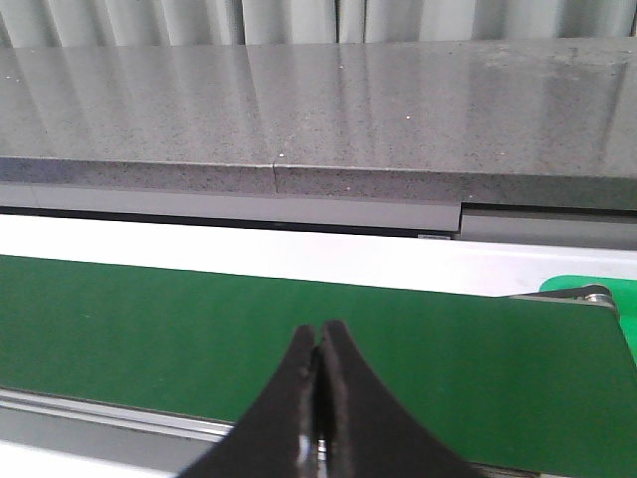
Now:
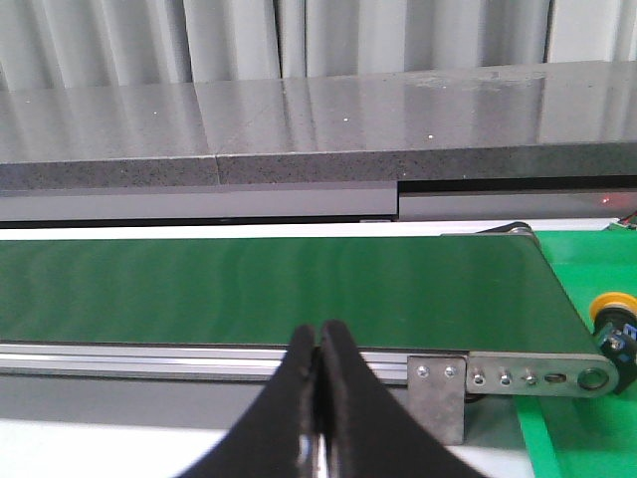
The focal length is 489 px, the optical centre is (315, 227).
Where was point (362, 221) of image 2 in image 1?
[420, 236]
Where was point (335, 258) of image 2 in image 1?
[398, 319]
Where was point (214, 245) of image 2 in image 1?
[274, 287]
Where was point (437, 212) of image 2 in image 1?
[501, 233]
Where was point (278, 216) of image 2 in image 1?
[333, 225]
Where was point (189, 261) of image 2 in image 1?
[250, 307]
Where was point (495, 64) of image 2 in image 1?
[575, 33]
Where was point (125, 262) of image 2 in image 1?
[188, 302]
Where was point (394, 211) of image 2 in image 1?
[456, 229]
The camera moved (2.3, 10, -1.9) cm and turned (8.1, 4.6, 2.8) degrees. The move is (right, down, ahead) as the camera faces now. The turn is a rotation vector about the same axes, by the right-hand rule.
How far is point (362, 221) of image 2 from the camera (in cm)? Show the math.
In image 1: (420, 236)
Lens distortion: small
Without the rotation = (420, 236) rotated by (-8.1, -4.6, -2.8) degrees = (382, 301)
Shift in y = 301 - 221 = 80 px
Pixels from centre = 301 - 227 = 74 px
Depth = (focal length * move down - pixels from centre * move ahead) / shift = (489 * 10 - 74 * (-1.9)) / 80 = (4890 - (-140.6)) / 80 = 5030.6 / 80 = 62.9 cm
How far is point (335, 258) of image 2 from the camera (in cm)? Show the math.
In image 1: (398, 319)
Lens distortion: small
Without the rotation = (398, 319) rotated by (-8.1, -4.6, -2.8) degrees = (367, 388)
Shift in y = 388 - 258 = 130 px
Pixels from centre = 388 - 227 = 161 px
Depth = (focal length * move down - pixels from centre * move ahead) / shift = (489 * 10 - 161 * (-1.9)) / 130 = (4890 - (-305.9)) / 130 = 5195.9 / 130 = 40.0 cm
